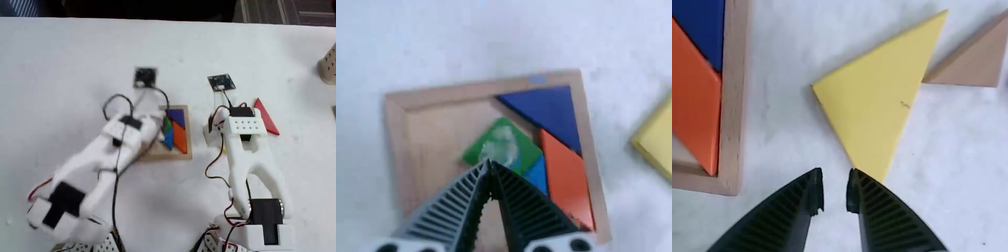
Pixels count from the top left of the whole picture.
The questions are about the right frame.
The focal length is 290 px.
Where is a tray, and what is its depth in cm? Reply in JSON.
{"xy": [736, 79], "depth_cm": 13.9}
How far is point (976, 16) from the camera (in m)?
0.129
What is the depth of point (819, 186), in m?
0.120
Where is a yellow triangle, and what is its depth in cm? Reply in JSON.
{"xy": [880, 104], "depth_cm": 13.5}
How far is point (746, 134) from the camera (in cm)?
14.7
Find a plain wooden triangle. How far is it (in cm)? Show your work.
Pixel: (979, 56)
Opposite edges: (964, 41), (998, 80)
Apparent span = sqrt((998 - 964)**2 + (80 - 41)**2) = 52 px
Real span ~ 2.3 cm
Depth = focal length * real span / apparent span = 290 * 2.3 / 52 = 12.8 cm
